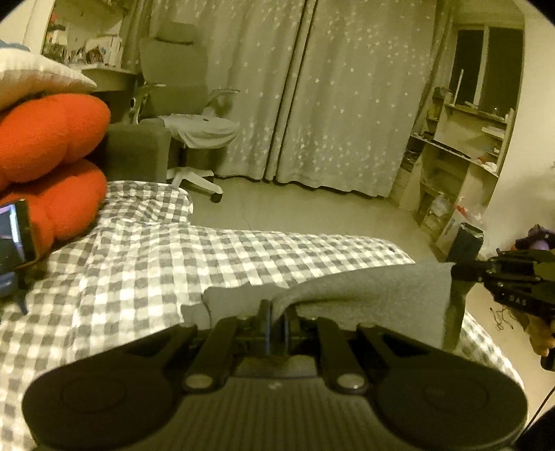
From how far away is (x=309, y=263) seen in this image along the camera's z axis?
0.424 m

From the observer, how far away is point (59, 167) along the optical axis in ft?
1.047

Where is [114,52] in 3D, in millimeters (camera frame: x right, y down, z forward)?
(-1069, -1286, 1122)

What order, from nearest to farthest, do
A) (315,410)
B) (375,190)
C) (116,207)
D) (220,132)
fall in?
(315,410) < (116,207) < (220,132) < (375,190)

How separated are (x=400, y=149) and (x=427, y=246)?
961 mm

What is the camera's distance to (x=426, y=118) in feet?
6.928

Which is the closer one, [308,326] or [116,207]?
[308,326]

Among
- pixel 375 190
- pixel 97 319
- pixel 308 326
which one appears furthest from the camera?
pixel 375 190

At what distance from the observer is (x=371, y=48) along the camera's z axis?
1516 mm

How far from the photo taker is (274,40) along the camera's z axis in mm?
1416

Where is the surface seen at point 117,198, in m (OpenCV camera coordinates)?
(-0.362, -0.107, 0.517)

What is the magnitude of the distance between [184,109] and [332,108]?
108.5 cm

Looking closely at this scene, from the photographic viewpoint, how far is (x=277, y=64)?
59.43 inches

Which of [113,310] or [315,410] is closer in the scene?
[315,410]

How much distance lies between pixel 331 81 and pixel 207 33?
38.27 inches

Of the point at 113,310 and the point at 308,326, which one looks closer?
the point at 308,326

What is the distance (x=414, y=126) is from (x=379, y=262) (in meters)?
2.332

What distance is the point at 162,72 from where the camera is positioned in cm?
117.1

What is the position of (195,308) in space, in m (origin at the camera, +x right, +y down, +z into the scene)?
(-0.087, 0.071, 0.271)

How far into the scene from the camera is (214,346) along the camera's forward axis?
0.256 ft

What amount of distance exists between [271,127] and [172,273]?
168.9cm

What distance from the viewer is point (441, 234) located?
1669 mm

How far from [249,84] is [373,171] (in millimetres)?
1284
